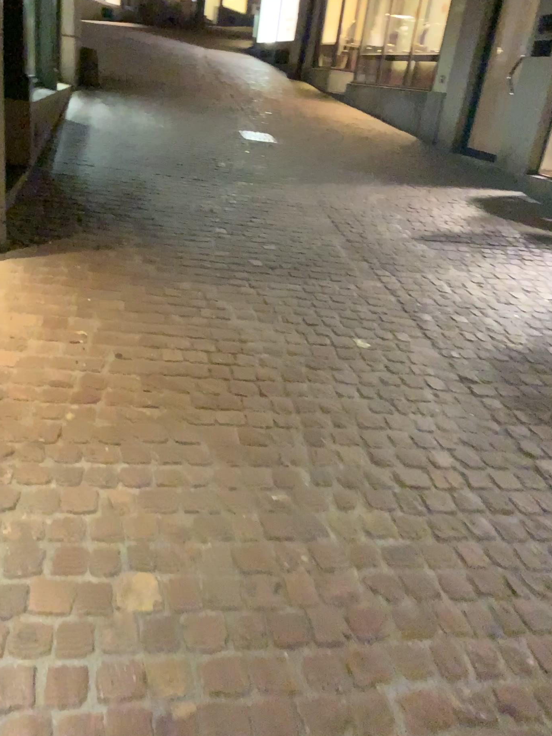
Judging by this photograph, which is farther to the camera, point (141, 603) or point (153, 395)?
point (153, 395)

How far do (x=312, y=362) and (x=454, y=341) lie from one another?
0.87m

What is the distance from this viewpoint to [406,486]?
2.10 metres

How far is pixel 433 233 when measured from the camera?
4.99m

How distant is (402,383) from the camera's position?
2.72 m

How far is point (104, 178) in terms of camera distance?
4860 millimetres

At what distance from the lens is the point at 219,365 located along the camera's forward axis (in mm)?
2604

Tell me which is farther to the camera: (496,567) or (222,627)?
(496,567)

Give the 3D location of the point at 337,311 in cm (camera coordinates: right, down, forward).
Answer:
(32, -29, 332)

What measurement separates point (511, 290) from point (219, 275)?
1.91 meters

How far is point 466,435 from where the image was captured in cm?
245

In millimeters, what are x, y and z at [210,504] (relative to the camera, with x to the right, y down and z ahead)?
(-192, 399, 1870)

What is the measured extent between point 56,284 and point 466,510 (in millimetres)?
2111

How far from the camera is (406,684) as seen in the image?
144cm

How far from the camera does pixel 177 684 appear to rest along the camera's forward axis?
135cm

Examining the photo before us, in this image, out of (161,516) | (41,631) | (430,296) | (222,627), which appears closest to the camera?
(41,631)

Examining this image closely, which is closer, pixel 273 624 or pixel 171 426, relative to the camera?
pixel 273 624

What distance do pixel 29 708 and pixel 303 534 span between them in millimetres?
830

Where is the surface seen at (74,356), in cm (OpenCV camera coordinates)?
(-78, -4, 247)

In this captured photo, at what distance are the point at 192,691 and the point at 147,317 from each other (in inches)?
72.2

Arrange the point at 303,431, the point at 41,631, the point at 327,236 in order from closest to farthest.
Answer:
the point at 41,631 < the point at 303,431 < the point at 327,236

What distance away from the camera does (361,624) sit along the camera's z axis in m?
1.57

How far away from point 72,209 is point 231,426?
2.49m
